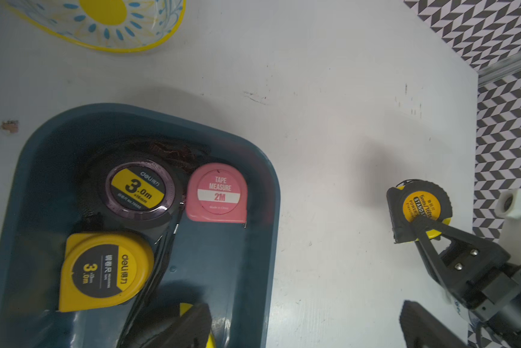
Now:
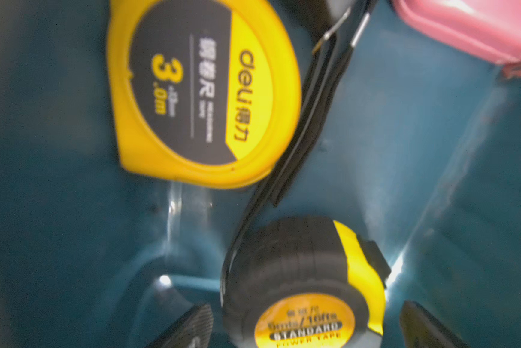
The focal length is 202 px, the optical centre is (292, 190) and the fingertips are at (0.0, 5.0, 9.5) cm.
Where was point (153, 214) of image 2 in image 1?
[66, 335]
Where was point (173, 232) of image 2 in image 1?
[78, 344]
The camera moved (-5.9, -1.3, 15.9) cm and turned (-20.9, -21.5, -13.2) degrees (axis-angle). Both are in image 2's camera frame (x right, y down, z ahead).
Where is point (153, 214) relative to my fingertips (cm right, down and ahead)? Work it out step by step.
Same point in image 1: (66, 335)
Lens distortion: small
Corrected for the turn = (66, 335) rotated by (20.9, 21.5, 13.2) degrees = (194, 194)
Disparity in x = 194 − 153 = 41 px
Pixels from centre = 194 − 292 = -98 px
Depth = (focal length × move right − pixels from centre × move ahead) ÷ disparity = (202 × (-5.9) − (-98) × 15.9) ÷ 41 = (-1191.8 − (-1558.2)) ÷ 41 = 366.4 ÷ 41 = 8.9 cm
Right of the camera = (x − centre x) × depth ÷ focal length = (153 − 292) × 8.9 ÷ 202 = -6.1 cm
Down from the camera = (y − centre y) × depth ÷ focal length = (214 − 190) × 8.9 ÷ 202 = 1.1 cm
Offset = (right, down, depth) − fingertips = (-6.1, 1.1, 8.9) − (0.0, 5.0, 9.5) = (-6.1, -3.9, -0.6) cm
Is that point where the fingertips would close? no
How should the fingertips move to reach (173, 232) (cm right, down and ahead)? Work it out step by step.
Same point in image 1: (78, 344)
Lens distortion: small, but non-square pixels can throw off triangulation
Depth by eye ≈ 10.5 cm
Right of the camera ≈ -6.2 cm
Down from the camera ≈ 2.0 cm
Offset = (right, down, depth) − fingertips = (-6.2, 2.0, 10.5) − (0.0, 5.0, 9.5) = (-6.2, -3.0, 1.0) cm
Is that point where the fingertips would close? no
